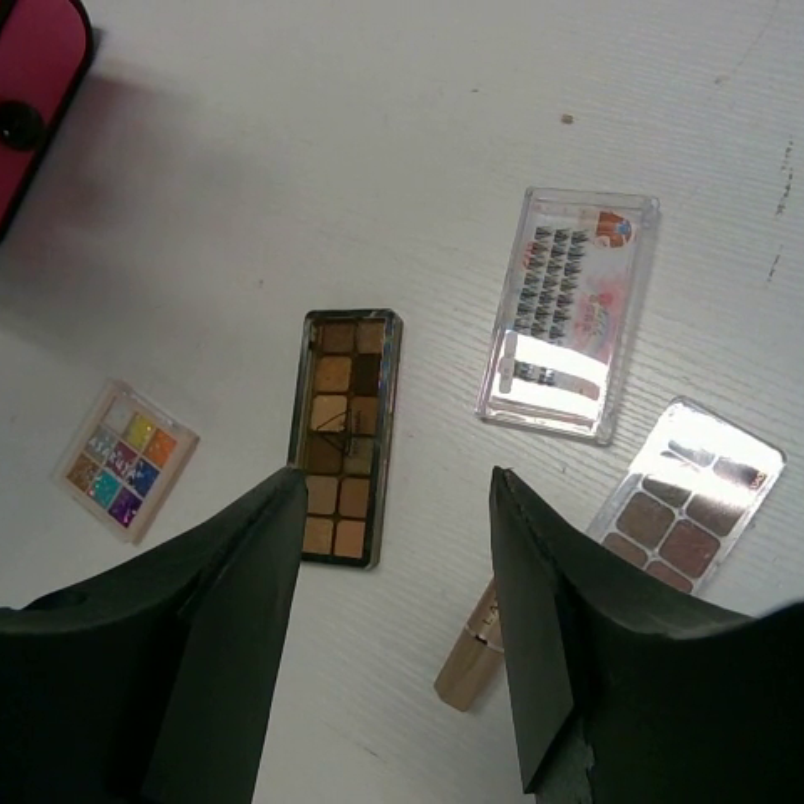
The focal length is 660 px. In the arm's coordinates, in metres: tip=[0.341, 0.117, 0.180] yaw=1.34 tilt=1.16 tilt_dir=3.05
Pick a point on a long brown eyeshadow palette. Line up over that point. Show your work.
Long brown eyeshadow palette: at (350, 347)
Spot straight below the gripper: (520, 532)
Error right in the image ≈ -0.085 m
Error up in the image ≈ 0.096 m
Image right, in the arm's axes = (cos(yaw), sin(yaw)) = (cos(1.34), sin(1.34)) = (0.229, 0.973)
Image up, in the arm's axes = (-sin(yaw), cos(yaw)) = (-0.973, 0.229)
Move = error right · image right + error up · image up = -0.085 · (0.229, 0.973) + 0.096 · (-0.973, 0.229) = (-0.113, -0.061) m
New position = tip + move = (0.341, 0.117) + (-0.113, -0.061) = (0.228, 0.056) m
Distance to move = √((-0.113)² + (-0.061)²) = 0.128 m
Lined up before the move (within 0.02 m)? 0.128 ≥ 0.02, so no
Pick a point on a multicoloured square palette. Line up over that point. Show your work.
Multicoloured square palette: at (131, 451)
Spot straight below the gripper: (520, 532)
Error right in the image ≈ -0.222 m
Error up in the image ≈ 0.049 m
Image right, in the arm's axes = (cos(yaw), sin(yaw)) = (cos(1.34), sin(1.34)) = (0.229, 0.973)
Image up, in the arm's axes = (-sin(yaw), cos(yaw)) = (-0.973, 0.229)
Move = error right · image right + error up · image up = -0.222 · (0.229, 0.973) + 0.049 · (-0.973, 0.229) = (-0.099, -0.205) m
New position = tip + move = (0.341, 0.117) + (-0.099, -0.205) = (0.242, -0.088) m
Distance to move = √((-0.099)² + (-0.205)²) = 0.228 m
Lined up before the move (within 0.02 m)? 0.228 ≥ 0.02, so no
